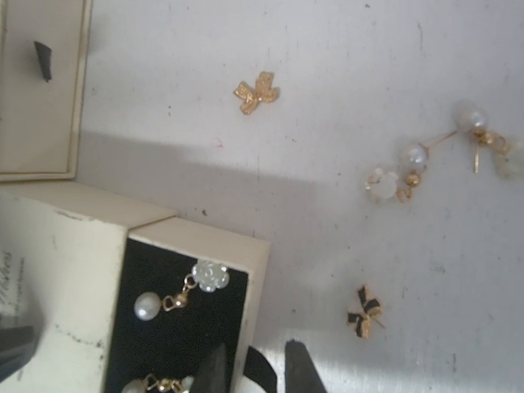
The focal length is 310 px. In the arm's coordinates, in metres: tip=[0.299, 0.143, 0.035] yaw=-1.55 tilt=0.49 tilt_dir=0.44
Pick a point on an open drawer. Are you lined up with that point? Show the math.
Open drawer: pixel (251, 269)
Where the gripper would land: (244, 353)
Gap right in the picture ≈ 0.003 m
Gap up in the picture ≈ 0.028 m
Picture right, in the arm's axes = (cos(yaw), sin(yaw)) = (cos(-1.55), sin(-1.55)) = (0.021, -1.000)
Picture up, in the arm's axes = (-sin(yaw), cos(yaw)) = (1.000, 0.021)
Move = gap right × picture right + gap up × picture up = 0.003 × (0.021, -1.000) + 0.028 × (1.000, 0.021) = (0.028, -0.002) m
Target = tip + move = (0.299, 0.143) + (0.028, -0.002) = (0.327, 0.141) m
Length of the move = √(0.028² + (-0.002)²) = 0.028 m
Lined up (within 0.02 m)? 0.028 ≥ 0.02, so no
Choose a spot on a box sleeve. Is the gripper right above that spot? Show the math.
Box sleeve: pixel (23, 254)
Where the gripper would land: (244, 353)
Gap right in the picture ≈ -0.070 m
Gap up in the picture ≈ 0.028 m
Picture right, in the arm's axes = (cos(yaw), sin(yaw)) = (cos(-1.55), sin(-1.55)) = (0.021, -1.000)
Picture up, in the arm's axes = (-sin(yaw), cos(yaw)) = (1.000, 0.021)
Move = gap right × picture right + gap up × picture up = -0.070 × (0.021, -1.000) + 0.028 × (1.000, 0.021) = (0.027, 0.071) m
Target = tip + move = (0.299, 0.143) + (0.027, 0.071) = (0.326, 0.214) m
Length of the move = √(0.027² + 0.071²) = 0.076 m
Lined up (within 0.02 m)? 0.076 ≥ 0.02, so no
